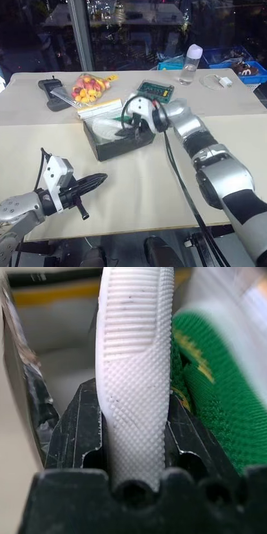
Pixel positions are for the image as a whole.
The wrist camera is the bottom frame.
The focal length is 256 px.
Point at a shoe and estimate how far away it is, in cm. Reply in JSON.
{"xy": [136, 353], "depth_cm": 6.6}
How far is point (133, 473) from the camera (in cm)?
6.5
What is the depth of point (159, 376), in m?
0.067
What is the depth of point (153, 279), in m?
0.074
